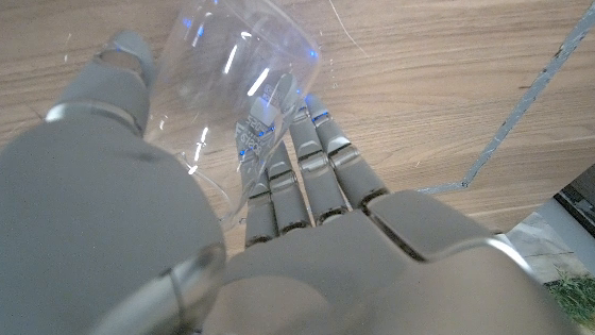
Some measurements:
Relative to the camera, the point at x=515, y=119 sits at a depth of 29 centimeters.
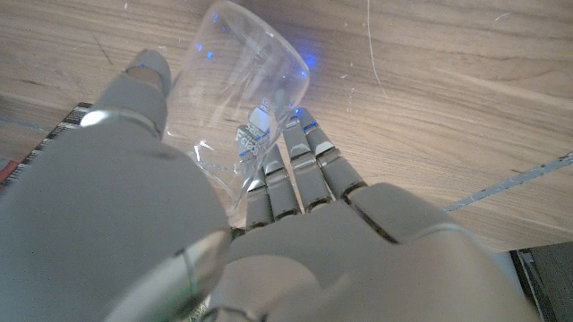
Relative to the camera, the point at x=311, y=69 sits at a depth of 18 centimeters.
